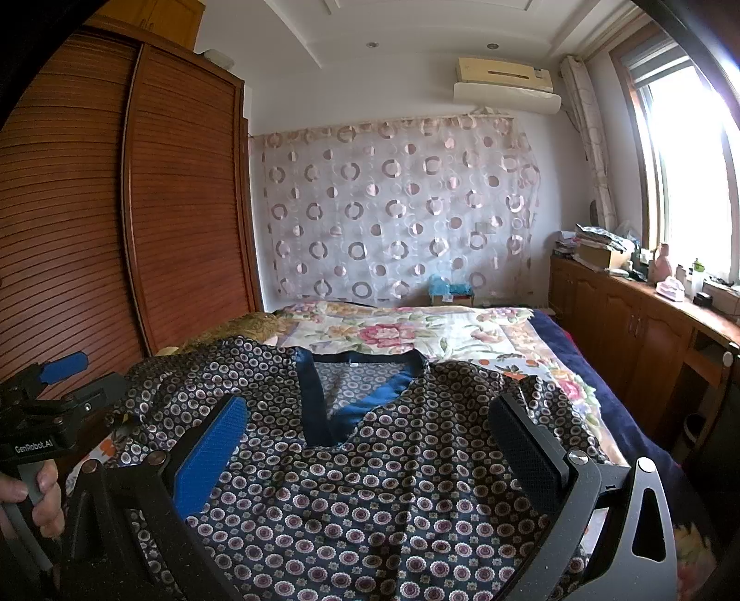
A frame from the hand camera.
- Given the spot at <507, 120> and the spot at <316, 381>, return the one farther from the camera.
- The spot at <507, 120>.
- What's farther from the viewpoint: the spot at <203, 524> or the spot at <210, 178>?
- The spot at <210, 178>.
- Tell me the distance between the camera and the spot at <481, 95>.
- 153.9 cm.
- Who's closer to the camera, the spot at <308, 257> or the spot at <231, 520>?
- The spot at <231, 520>.
